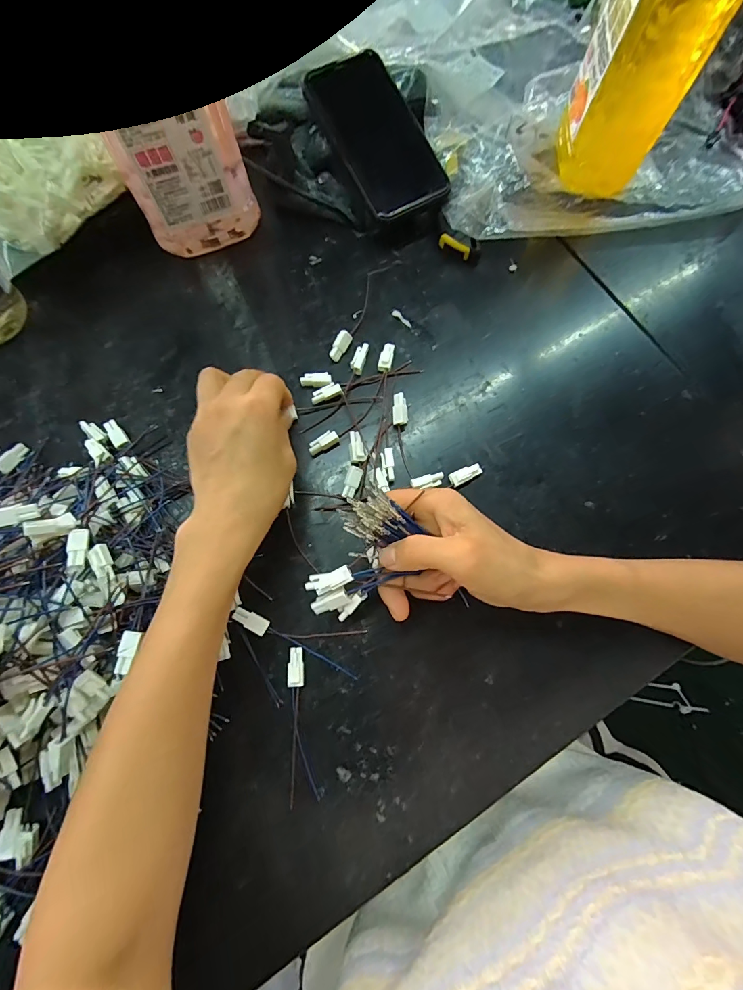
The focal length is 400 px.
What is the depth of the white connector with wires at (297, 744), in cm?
27.0
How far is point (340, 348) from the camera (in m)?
0.338
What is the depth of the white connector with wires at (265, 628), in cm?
28.2
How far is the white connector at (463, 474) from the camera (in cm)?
31.5
